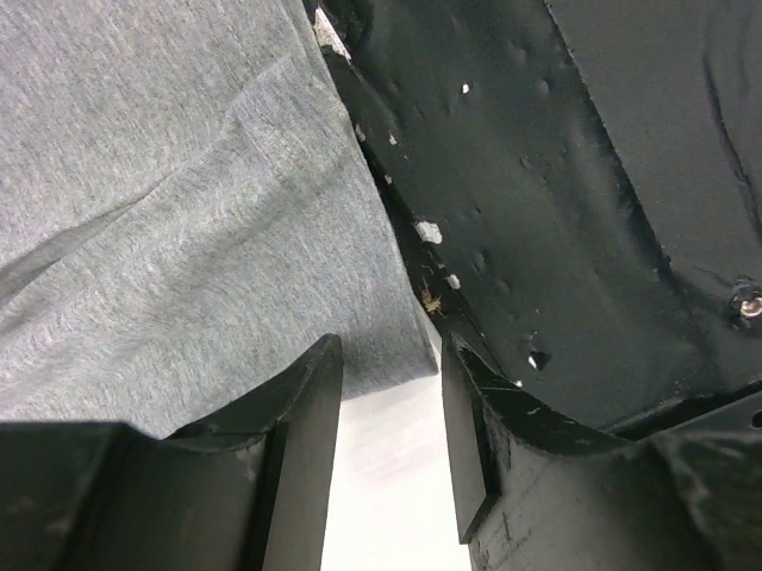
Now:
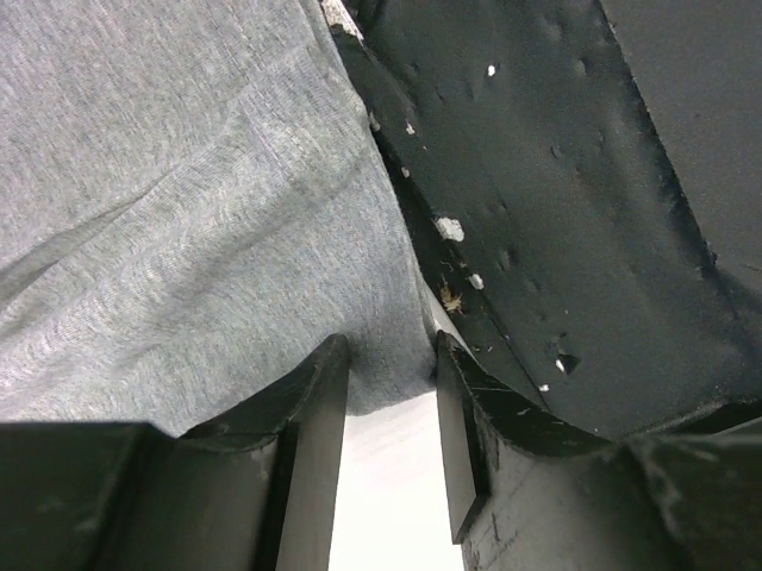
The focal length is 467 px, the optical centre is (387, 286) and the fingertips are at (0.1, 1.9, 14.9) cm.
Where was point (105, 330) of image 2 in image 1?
[106, 321]
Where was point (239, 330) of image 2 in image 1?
[233, 326]
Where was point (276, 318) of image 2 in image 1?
[269, 311]
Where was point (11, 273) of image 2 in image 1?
[14, 269]
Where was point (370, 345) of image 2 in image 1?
[359, 333]
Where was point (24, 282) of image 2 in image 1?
[26, 279]
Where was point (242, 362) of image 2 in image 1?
[234, 357]
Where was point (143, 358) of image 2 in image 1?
[141, 352]
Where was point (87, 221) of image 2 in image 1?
[91, 220]
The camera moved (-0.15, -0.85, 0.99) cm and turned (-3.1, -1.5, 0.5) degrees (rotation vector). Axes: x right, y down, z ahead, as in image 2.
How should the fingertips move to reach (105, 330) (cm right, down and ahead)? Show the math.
In image 1: (106, 321)
Lens distortion: small
With the camera's turn undone = (106, 321) rotated by (3.1, 1.5, -0.5) degrees = (123, 298)
Parallax in y = 298 - 330 = -32 px
Pixels from centre = 298 - 286 = 12 px
Depth = (focal length · move down - pixels from centre · move ahead) / parallax = (467 · (-0.85) - 12 · 0.99) / (-32) = (-396.95 - 11.88) / (-32) = -408.83 / (-32) = 12.8 cm
Right of the camera = (x - centre x) · depth / focal length = (105 - 387) · 12.8 / 467 = -7.7 cm
Down from the camera = (y - centre y) · depth / focal length = (330 - 286) · 12.8 / 467 = 1.2 cm
From the fingertips = (right, down, depth) - fingertips = (-7.7, 1.2, 12.8) - (0.1, 1.9, 14.9) = (-7.8, -0.7, -2.1) cm
Between the fingers? no
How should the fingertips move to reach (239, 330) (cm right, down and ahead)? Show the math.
In image 1: (233, 326)
Lens distortion: small
With the camera's turn undone = (233, 326) rotated by (3.1, 1.5, -0.5) degrees = (247, 302)
Parallax in y = 302 - 330 = -28 px
Pixels from centre = 302 - 286 = 16 px
Depth = (focal length · move down - pixels from centre · move ahead) / parallax = (467 · (-0.85) - 16 · 0.99) / (-28) = (-396.95 - 15.84) / (-28) = -412.79 / (-28) = 14.7 cm
Right of the camera = (x - centre x) · depth / focal length = (239 - 387) · 14.7 / 467 = -4.7 cm
Down from the camera = (y - centre y) · depth / focal length = (330 - 286) · 14.7 / 467 = 1.4 cm
From the fingertips = (right, down, depth) - fingertips = (-4.7, 1.4, 14.7) - (0.1, 1.9, 14.9) = (-4.8, -0.5, -0.2) cm
Between the fingers? maybe
